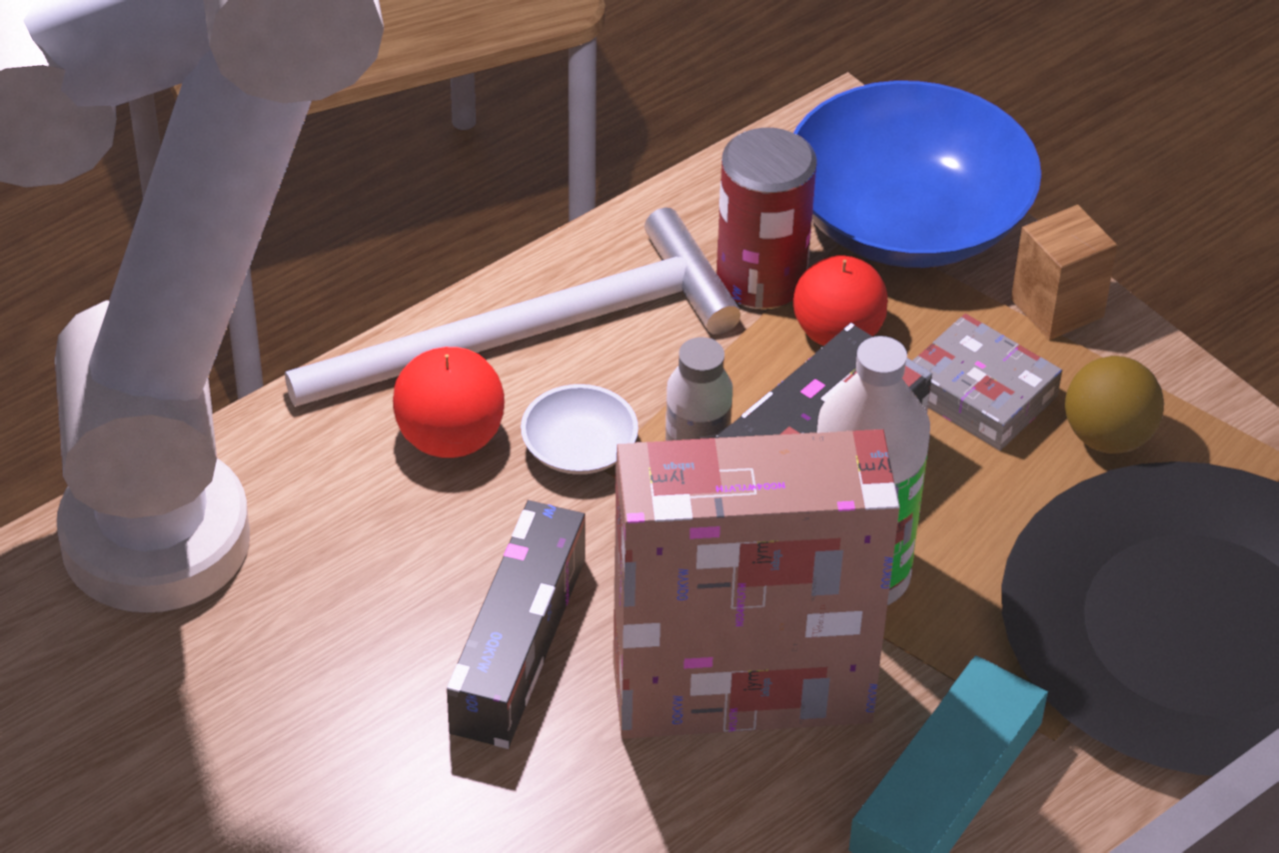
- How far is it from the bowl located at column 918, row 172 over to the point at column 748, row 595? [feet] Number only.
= 1.8
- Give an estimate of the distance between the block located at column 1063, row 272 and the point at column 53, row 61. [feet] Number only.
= 2.4
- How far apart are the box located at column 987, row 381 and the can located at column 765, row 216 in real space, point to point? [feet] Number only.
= 0.6
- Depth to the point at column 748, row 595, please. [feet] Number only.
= 5.8
